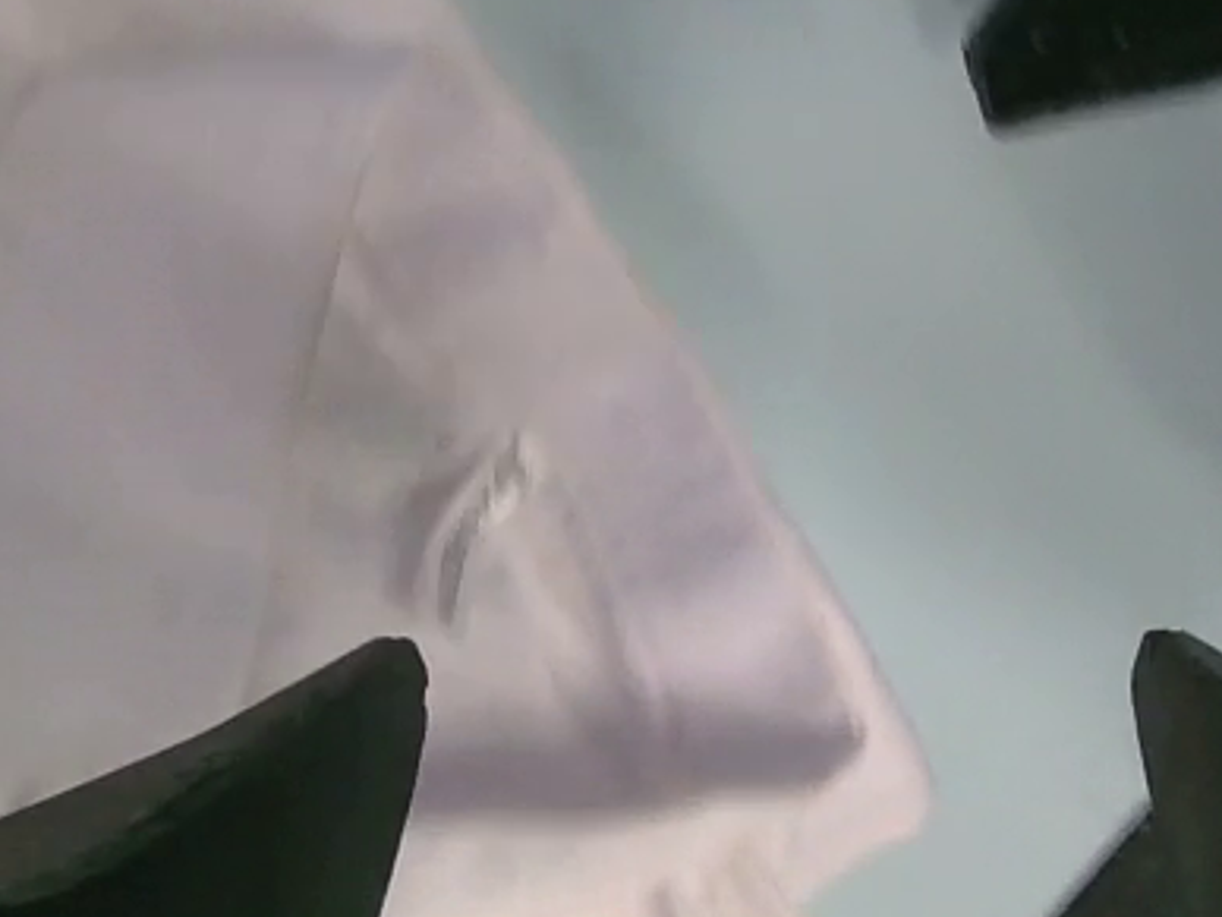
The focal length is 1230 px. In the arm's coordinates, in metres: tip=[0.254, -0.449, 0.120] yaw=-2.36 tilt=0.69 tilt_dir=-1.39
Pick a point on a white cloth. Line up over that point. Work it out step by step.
White cloth: pixel (215, 354)
Where the gripper would land: (558, 457)
Gap right in the picture ≈ -0.057 m
Gap up in the picture ≈ 0.026 m
Picture right, in the arm's axes = (cos(yaw), sin(yaw)) = (cos(-2.36), sin(-2.36)) = (-0.710, -0.704)
Picture up, in the arm's axes = (-sin(yaw), cos(yaw)) = (0.704, -0.710)
Move = gap right · picture right + gap up · picture up = -0.057 · (-0.710, -0.704) + 0.026 · (0.704, -0.710) = (0.059, 0.022) m
New position = tip + move = (0.254, -0.449) + (0.059, 0.022) = (0.313, -0.427) m
Length of the move = √(0.059² + 0.022²) = 0.063 m
Lined up already (within 0.02 m)? 0.063 ≥ 0.02, so no
